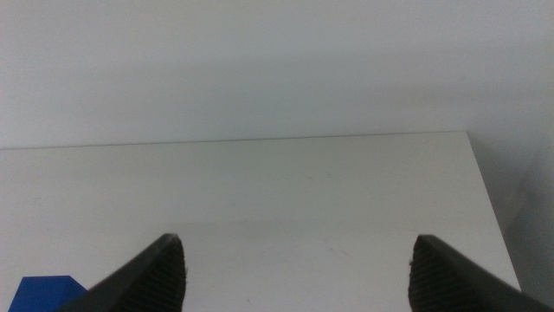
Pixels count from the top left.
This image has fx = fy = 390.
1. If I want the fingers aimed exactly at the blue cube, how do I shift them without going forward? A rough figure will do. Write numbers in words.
Left by twenty-four centimetres and down by nineteen centimetres
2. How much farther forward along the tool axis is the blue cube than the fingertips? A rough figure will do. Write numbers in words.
Twenty-two centimetres
